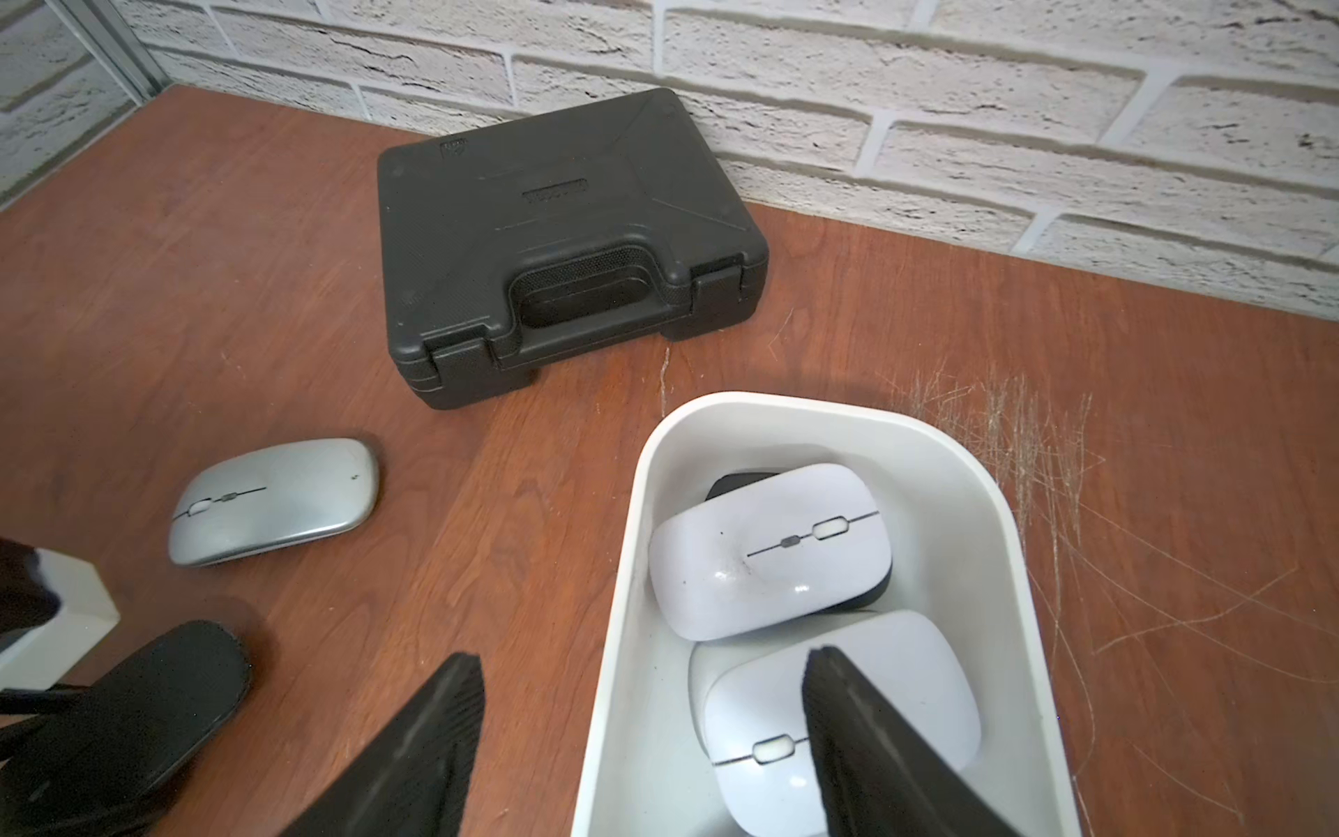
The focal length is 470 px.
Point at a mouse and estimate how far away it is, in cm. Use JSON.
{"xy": [295, 492], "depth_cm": 26.6}
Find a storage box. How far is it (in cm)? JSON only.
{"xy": [648, 792], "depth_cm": 21.0}
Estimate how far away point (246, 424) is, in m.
0.296
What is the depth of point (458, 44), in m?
0.416
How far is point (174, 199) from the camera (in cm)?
39.8
